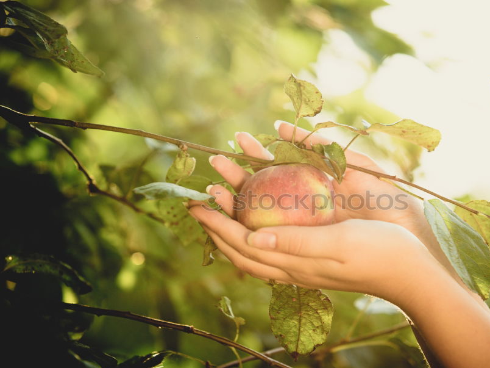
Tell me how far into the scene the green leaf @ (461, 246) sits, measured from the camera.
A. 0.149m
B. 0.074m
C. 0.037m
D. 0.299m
D.
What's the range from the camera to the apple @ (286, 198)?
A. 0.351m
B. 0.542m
A.
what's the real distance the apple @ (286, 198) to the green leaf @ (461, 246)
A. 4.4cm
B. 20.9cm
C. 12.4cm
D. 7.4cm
C.
